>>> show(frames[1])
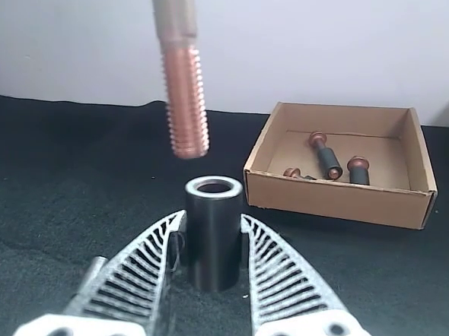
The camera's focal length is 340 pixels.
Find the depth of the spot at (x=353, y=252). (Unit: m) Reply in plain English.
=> The depth at the spot at (x=353, y=252) is 0.275 m.
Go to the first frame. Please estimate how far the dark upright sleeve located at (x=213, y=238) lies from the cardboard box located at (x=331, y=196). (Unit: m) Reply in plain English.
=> A straight line from the dark upright sleeve located at (x=213, y=238) to the cardboard box located at (x=331, y=196) would be 0.195 m long.
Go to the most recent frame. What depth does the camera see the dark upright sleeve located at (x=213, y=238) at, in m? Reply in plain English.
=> The distance between the lens and the dark upright sleeve located at (x=213, y=238) is 0.116 m.
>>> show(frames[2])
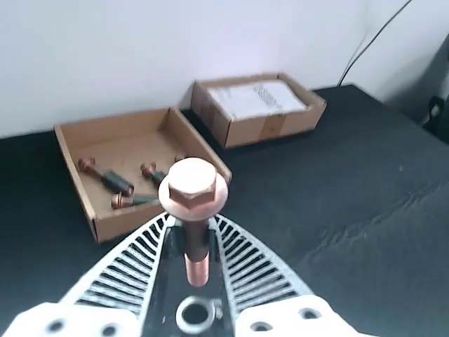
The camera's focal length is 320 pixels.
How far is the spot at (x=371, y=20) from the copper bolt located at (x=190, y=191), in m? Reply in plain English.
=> The segment joining the spot at (x=371, y=20) and the copper bolt located at (x=190, y=191) has a length of 0.634 m.
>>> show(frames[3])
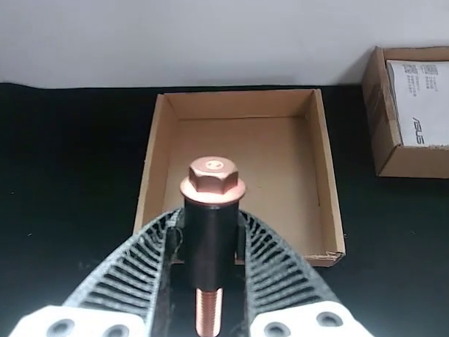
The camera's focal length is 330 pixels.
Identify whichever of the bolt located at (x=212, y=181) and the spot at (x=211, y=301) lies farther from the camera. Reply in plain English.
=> As for the bolt located at (x=212, y=181) and the spot at (x=211, y=301), the farther away is the spot at (x=211, y=301).
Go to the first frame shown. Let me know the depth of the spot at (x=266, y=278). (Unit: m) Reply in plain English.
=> Looking through the camera, the spot at (x=266, y=278) is about 0.098 m away.
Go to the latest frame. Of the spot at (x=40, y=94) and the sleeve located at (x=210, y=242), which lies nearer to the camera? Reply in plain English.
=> Between the sleeve located at (x=210, y=242) and the spot at (x=40, y=94), the nearer to the camera turns out to be the sleeve located at (x=210, y=242).
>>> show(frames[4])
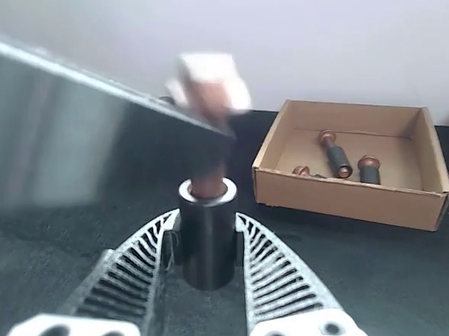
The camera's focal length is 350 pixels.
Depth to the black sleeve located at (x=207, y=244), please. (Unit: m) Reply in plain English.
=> The distance between the lens and the black sleeve located at (x=207, y=244) is 0.117 m.
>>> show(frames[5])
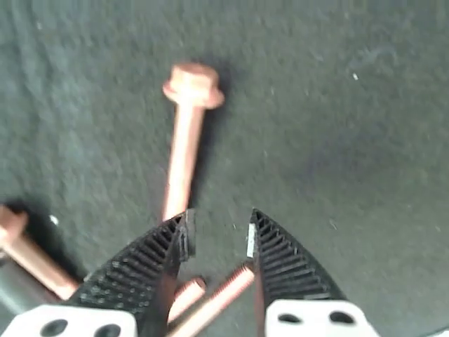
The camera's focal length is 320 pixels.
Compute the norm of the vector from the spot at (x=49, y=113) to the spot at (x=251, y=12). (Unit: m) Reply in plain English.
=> The distance from the spot at (x=49, y=113) to the spot at (x=251, y=12) is 0.080 m.
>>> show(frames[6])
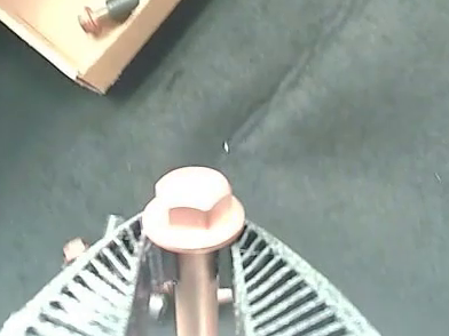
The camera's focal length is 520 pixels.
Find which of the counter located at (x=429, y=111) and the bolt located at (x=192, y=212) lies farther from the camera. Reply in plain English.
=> As for the counter located at (x=429, y=111) and the bolt located at (x=192, y=212), the farther away is the counter.
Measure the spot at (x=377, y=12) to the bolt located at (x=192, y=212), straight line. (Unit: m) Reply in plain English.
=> The spot at (x=377, y=12) and the bolt located at (x=192, y=212) are 0.287 m apart.
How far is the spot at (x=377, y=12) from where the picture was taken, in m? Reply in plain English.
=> From the lens, the spot at (x=377, y=12) is about 0.352 m away.
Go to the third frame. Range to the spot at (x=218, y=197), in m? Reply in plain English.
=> The spot at (x=218, y=197) lies at roughly 0.114 m from the camera.
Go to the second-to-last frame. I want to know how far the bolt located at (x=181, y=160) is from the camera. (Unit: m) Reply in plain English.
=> Seen from the camera, the bolt located at (x=181, y=160) lies at a depth of 0.128 m.
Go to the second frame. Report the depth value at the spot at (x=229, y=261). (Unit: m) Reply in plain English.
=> The spot at (x=229, y=261) has a depth from the camera of 0.095 m.
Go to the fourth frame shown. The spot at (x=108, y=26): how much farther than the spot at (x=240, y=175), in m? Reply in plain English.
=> Relative to the camera, the spot at (x=108, y=26) is deeper than the spot at (x=240, y=175) by 0.107 m.
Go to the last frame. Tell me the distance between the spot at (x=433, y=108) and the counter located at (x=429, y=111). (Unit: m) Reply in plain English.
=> The Euclidean distance from the spot at (x=433, y=108) to the counter located at (x=429, y=111) measures 0.003 m.
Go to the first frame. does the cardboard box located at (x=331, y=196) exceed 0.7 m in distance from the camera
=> no
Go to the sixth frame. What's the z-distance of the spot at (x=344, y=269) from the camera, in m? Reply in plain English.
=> Relative to the camera, the spot at (x=344, y=269) sits at a depth of 0.328 m.
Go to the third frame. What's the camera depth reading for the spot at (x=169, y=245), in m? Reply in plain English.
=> The depth of the spot at (x=169, y=245) is 0.113 m.
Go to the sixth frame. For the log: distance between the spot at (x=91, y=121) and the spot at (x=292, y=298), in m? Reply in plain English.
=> Between the spot at (x=91, y=121) and the spot at (x=292, y=298), the distance is 0.297 m.
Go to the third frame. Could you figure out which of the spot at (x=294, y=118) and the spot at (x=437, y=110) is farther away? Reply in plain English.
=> Ranking the spot at (x=294, y=118) and the spot at (x=437, y=110) by depth, the farther comes out as the spot at (x=294, y=118).
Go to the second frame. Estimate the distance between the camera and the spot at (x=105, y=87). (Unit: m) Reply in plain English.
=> The spot at (x=105, y=87) lies at roughly 0.401 m from the camera.
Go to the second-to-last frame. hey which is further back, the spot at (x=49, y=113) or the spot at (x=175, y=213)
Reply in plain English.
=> Given the spot at (x=49, y=113) and the spot at (x=175, y=213), the farther one from the lens is the spot at (x=175, y=213).
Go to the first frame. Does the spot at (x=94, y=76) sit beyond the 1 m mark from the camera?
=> no
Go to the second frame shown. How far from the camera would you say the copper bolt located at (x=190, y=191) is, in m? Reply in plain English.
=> Looking through the camera, the copper bolt located at (x=190, y=191) is about 0.093 m away.
